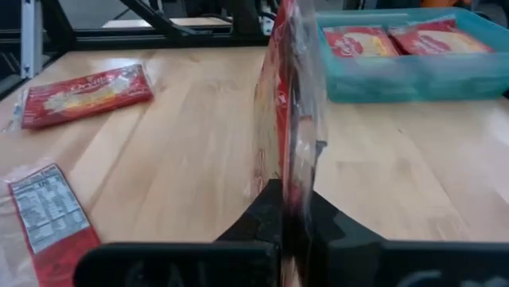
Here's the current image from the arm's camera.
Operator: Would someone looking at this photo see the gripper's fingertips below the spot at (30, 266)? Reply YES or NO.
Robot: NO
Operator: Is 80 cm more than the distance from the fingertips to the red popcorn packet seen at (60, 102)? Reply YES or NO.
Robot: YES
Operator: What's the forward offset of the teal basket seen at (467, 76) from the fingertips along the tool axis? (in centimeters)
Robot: Roughly 21.9 cm
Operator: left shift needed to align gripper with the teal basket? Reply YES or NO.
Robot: NO
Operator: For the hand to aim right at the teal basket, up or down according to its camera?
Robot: Up
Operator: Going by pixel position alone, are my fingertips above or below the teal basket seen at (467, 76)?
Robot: Below
